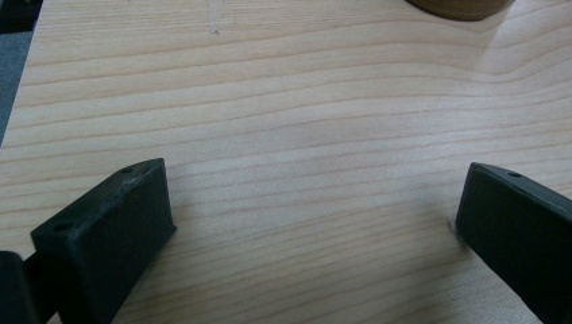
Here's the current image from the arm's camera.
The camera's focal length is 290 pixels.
Question: Can you tell how far the surface at x=467, y=65 is from the camera, in mm?
Answer: The surface at x=467, y=65 sits about 131 millimeters away.

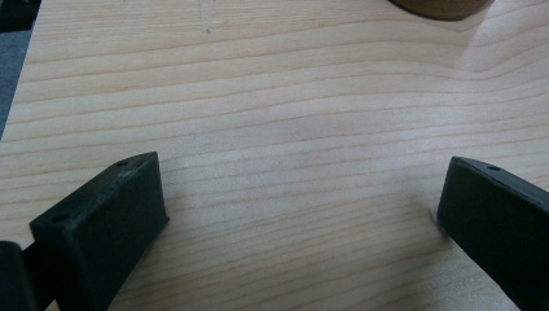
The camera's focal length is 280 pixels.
Question: Can you tell how far the surface at x=62, y=34 is from the camera, in mm?
Answer: The surface at x=62, y=34 sits about 137 millimeters away.

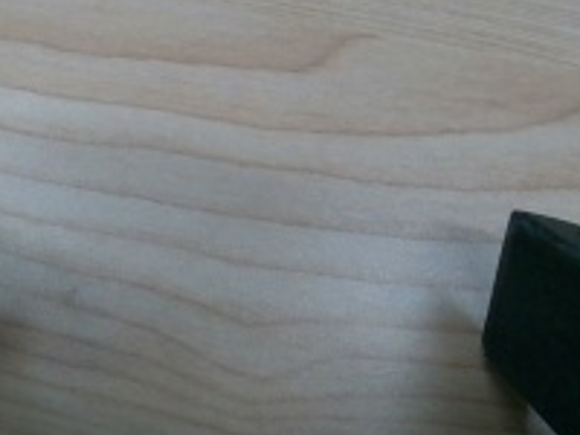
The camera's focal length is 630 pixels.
Question: Can you tell how far the surface at x=532, y=189 is from the camera, in mm?
Answer: The surface at x=532, y=189 sits about 125 millimeters away.

